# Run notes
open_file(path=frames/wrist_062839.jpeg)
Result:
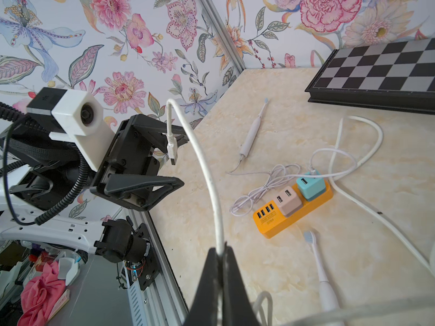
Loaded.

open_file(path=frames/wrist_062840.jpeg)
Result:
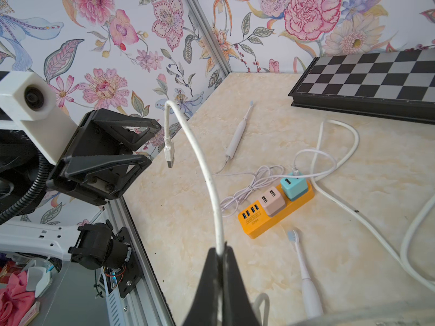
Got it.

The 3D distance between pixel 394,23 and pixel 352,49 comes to 9 cm.
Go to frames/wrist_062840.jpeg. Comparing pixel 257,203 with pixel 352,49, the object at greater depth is pixel 352,49.
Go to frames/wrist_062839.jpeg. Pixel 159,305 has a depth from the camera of 45 cm.
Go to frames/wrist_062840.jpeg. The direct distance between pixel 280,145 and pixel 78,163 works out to 43 cm.
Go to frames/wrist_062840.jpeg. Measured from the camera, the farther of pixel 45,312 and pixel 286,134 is pixel 45,312.
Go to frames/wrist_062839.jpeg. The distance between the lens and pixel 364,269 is 28 cm.
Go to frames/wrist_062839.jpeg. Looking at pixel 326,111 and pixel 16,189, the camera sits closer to pixel 16,189.
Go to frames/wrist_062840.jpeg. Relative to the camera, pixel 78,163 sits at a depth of 18 cm.
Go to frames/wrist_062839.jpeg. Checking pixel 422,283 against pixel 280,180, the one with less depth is pixel 422,283.
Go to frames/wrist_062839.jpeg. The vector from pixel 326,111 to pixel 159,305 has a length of 61 cm.
